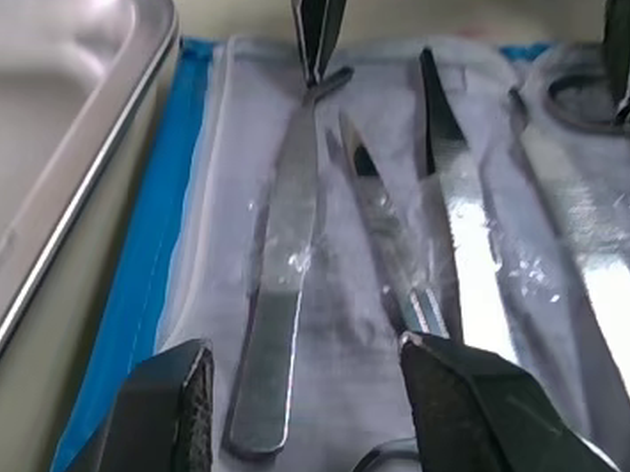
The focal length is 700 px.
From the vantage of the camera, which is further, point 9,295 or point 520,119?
point 520,119

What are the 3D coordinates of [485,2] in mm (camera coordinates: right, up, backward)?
(53, 73, -232)

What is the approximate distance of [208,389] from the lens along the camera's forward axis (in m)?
0.10

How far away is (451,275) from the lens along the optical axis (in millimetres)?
142

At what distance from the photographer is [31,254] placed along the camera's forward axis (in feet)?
0.44

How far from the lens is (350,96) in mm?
193

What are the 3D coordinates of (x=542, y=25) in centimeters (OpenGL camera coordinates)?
(6.7, 6.2, -22.0)

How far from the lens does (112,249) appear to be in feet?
0.52

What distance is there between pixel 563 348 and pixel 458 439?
5.7 cm

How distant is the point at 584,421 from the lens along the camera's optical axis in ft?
0.39

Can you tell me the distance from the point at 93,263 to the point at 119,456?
0.10m

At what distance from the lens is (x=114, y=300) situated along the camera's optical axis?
0.14 metres

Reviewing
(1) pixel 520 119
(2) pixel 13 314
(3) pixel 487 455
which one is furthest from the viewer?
(1) pixel 520 119

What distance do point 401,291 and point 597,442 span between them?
4.4 cm

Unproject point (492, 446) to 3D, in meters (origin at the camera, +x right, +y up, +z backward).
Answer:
(0.017, -0.021, -0.069)

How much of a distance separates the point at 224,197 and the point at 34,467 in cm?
7.4

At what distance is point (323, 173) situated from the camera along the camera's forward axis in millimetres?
169

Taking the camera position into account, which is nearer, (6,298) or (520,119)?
(6,298)

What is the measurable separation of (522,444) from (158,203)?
111 mm

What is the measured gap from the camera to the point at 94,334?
0.462 ft

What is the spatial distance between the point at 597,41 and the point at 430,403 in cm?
15.5

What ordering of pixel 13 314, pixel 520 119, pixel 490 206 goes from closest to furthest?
pixel 13 314 → pixel 490 206 → pixel 520 119
